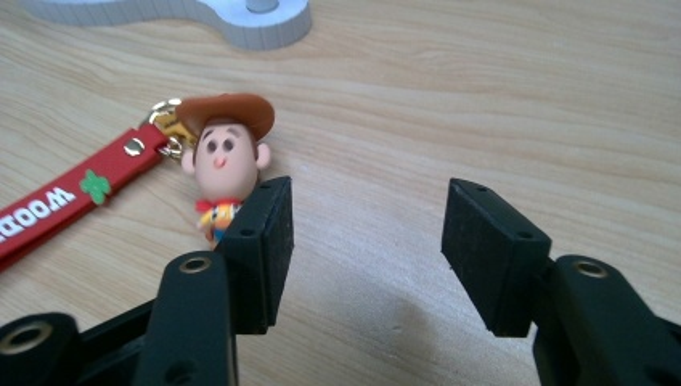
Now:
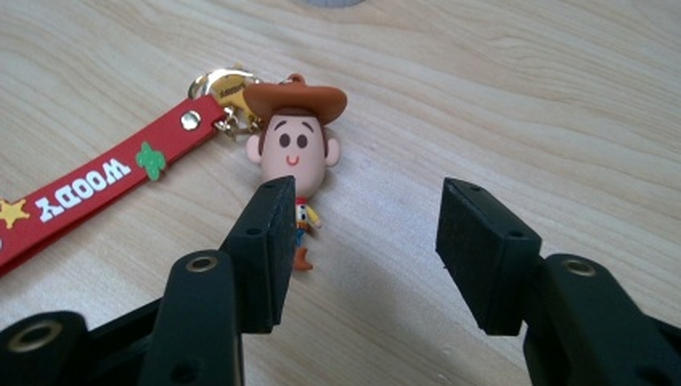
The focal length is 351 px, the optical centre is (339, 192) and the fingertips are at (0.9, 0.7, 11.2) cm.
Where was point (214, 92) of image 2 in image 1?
[158, 124]
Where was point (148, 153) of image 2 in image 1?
[92, 179]
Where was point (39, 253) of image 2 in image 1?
out of view
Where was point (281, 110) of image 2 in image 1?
[210, 121]
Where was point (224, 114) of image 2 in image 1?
[166, 140]
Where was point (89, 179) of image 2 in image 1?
[31, 208]
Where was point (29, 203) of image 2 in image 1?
out of view
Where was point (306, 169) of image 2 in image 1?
[233, 170]
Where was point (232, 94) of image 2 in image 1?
[175, 124]
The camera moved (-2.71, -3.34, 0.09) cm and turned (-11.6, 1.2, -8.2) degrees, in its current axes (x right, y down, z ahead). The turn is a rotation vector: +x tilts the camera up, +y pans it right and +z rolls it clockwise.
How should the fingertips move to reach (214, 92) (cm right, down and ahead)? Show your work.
In image 1: (158, 124)
Lens distortion: small
Without the rotation = (158, 124) rotated by (11.6, -1.2, 8.2) degrees = (153, 16)
Parallax in y = 16 - 92 = -76 px
Pixels from centre = 16 - 192 = -176 px
Depth = (focal length * move down - pixels from centre * move ahead) / parallax = (351 * (-3.34) - (-176) * 0.09) / (-76) = (-1172.34 - (-15.84)) / (-76) = -1156.5 / (-76) = 15.2 cm
Right of the camera = (x - centre x) * depth / focal length = (214 - 339) * 15.2 / 351 = -5.4 cm
Down from the camera = (y - centre y) * depth / focal length = (92 - 192) * 15.2 / 351 = -4.3 cm
From the fingertips = (right, down, depth) - fingertips = (-5.4, -4.3, 15.2) - (0.9, 0.7, 11.2) = (-6.3, -5.0, 4.0) cm
Would the fingertips close on that exact spot? no
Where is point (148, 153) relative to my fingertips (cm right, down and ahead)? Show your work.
In image 1: (92, 179)
Lens distortion: small
Without the rotation = (92, 179) rotated by (11.6, -1.2, 8.2) degrees = (81, 68)
Parallax in y = 68 - 153 = -85 px
Pixels from centre = 68 - 192 = -124 px
Depth = (focal length * move down - pixels from centre * move ahead) / parallax = (351 * (-3.34) - (-124) * 0.09) / (-85) = (-1172.34 - (-11.16)) / (-85) = -1161.18 / (-85) = 13.7 cm
Right of the camera = (x - centre x) * depth / focal length = (148 - 339) * 13.7 / 351 = -7.5 cm
Down from the camera = (y - centre y) * depth / focal length = (153 - 192) * 13.7 / 351 = -1.5 cm
From the fingertips = (right, down, depth) - fingertips = (-7.5, -1.5, 13.7) - (0.9, 0.7, 11.2) = (-8.4, -2.2, 2.5) cm
Would the fingertips close on that exact spot? no
